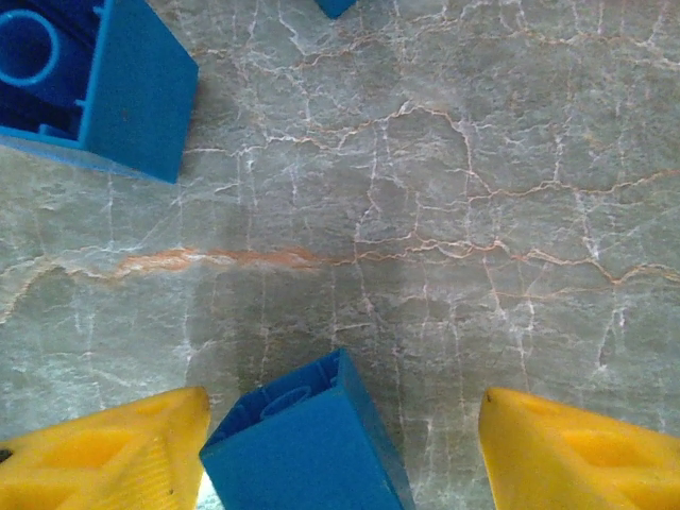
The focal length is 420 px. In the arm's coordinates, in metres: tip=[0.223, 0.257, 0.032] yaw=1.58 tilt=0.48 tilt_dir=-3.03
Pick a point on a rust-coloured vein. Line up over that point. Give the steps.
Rust-coloured vein: pixel (213, 257)
Spot straight below the gripper: (346, 407)
Offset right in the picture ≈ -0.037 m
Offset up in the picture ≈ 0.033 m
Picture right, in the arm's axes = (cos(yaw), sin(yaw)) = (cos(1.58), sin(1.58)) = (-0.009, 1.000)
Picture up, in the arm's axes = (-sin(yaw), cos(yaw)) = (-1.000, -0.009)
Move = offset right · picture right + offset up · picture up = -0.037 · (-0.009, 1.000) + 0.033 · (-1.000, -0.009) = (-0.033, -0.037) m
New position = tip + move = (0.223, 0.257) + (-0.033, -0.037) = (0.190, 0.220) m
Distance to move = √((-0.033)² + (-0.037)²) = 0.050 m
Lined up already (within 0.02 m)? 0.050 ≥ 0.02, so no
